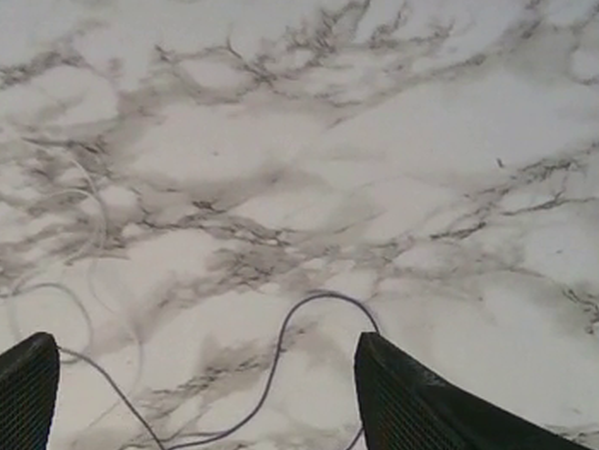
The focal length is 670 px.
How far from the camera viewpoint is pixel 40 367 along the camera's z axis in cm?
12.4

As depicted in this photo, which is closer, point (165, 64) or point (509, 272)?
point (509, 272)

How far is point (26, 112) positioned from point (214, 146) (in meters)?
0.156

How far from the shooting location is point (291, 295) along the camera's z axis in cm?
40.8

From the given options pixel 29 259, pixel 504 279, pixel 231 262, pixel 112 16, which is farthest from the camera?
pixel 112 16

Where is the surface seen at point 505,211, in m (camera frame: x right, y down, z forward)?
(0.115, -0.007, 0.396)

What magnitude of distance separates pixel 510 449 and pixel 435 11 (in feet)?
1.280

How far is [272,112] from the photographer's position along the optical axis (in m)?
0.443

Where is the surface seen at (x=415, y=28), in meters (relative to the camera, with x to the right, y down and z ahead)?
(0.070, -0.122, 0.437)

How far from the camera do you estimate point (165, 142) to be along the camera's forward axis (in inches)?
17.90

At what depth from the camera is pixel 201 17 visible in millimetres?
474

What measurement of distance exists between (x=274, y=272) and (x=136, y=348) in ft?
0.335

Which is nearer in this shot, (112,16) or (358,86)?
(358,86)

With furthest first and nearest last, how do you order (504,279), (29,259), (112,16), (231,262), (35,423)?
(112,16)
(29,259)
(231,262)
(504,279)
(35,423)

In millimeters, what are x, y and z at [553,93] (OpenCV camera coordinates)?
(144, -75, 408)

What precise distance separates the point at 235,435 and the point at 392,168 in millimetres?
186

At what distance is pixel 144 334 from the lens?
1.384 feet

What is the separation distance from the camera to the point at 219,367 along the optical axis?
1.332ft

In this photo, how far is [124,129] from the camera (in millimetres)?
464

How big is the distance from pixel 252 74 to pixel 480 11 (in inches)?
5.71

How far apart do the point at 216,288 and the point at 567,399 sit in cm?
20.6

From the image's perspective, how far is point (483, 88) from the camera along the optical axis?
417mm

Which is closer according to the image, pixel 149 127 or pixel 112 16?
pixel 149 127
